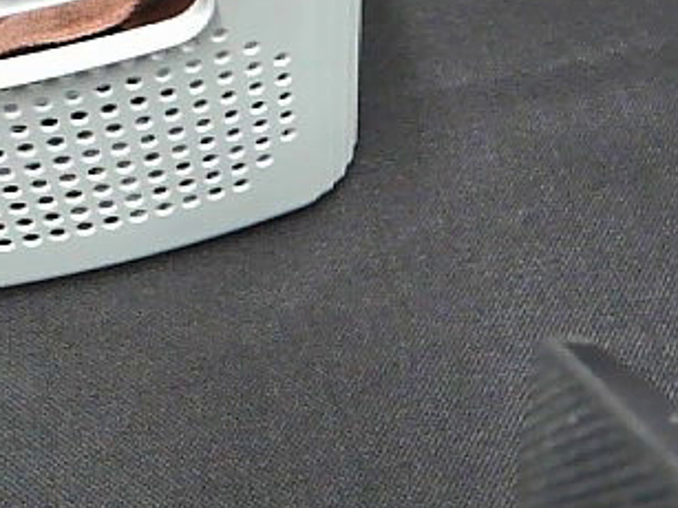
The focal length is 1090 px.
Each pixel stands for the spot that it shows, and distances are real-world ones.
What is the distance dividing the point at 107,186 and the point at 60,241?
0.035 meters

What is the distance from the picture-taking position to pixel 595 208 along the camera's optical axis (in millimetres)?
452

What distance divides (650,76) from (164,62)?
23.9 cm

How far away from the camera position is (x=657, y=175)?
1.510ft

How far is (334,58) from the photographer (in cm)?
39.4

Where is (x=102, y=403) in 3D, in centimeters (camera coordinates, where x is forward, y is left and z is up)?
(40.6, 8.8, -5.5)

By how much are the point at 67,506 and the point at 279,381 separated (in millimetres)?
87

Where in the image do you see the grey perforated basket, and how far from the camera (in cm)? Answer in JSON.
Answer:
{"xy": [82, 149], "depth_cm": 37.5}

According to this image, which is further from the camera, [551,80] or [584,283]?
[551,80]

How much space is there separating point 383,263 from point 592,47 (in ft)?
0.501

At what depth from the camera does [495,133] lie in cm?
47.6

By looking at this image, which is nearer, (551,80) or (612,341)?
(612,341)

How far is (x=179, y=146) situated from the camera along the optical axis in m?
0.389

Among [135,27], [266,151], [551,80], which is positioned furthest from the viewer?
[551,80]

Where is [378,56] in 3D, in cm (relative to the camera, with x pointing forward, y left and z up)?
(50.5, -1.9, 9.2)

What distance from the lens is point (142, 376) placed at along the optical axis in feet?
1.352

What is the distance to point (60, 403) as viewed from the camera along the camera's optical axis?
0.407 m

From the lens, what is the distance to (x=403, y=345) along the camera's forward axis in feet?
1.370
